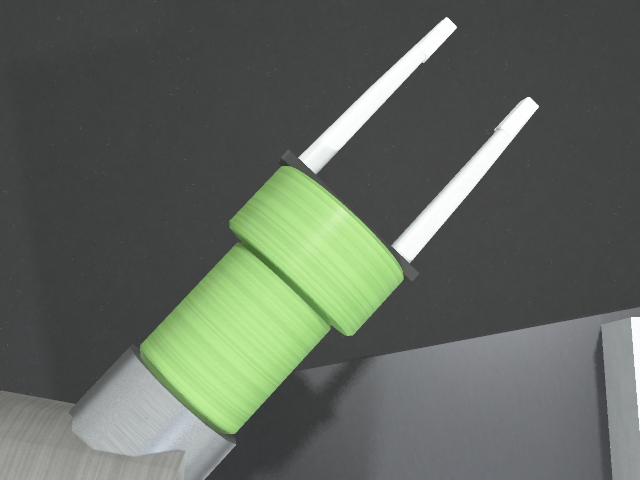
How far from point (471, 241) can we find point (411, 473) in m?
0.77

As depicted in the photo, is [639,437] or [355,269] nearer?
[355,269]

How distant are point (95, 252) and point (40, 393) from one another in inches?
9.01

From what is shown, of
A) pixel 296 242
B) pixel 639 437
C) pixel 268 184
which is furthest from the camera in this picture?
pixel 639 437

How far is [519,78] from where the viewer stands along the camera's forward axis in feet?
4.70

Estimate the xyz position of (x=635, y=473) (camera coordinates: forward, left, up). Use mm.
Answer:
(602, -208, -154)

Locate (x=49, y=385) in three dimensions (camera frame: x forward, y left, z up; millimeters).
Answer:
(1388, 411, -221)

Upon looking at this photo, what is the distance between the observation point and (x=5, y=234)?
1428mm

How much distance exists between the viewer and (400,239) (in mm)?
446

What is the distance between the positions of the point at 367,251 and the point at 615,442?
332 mm

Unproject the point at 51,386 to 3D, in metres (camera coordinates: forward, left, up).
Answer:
(1.387, 0.408, -0.222)

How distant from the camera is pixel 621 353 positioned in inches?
24.62

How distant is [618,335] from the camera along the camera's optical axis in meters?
0.63

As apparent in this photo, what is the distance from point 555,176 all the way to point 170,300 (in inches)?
24.45

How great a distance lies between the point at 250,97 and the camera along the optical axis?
1.45 m

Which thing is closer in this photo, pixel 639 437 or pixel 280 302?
pixel 280 302

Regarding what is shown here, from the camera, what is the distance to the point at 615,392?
643 millimetres

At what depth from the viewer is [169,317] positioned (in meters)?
0.43

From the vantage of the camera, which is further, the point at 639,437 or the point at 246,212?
the point at 639,437

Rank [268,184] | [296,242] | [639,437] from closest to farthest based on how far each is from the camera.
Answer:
[296,242] → [268,184] → [639,437]

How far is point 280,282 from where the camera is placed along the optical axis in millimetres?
413

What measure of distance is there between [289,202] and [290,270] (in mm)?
32

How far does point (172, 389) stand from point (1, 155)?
45.18 inches
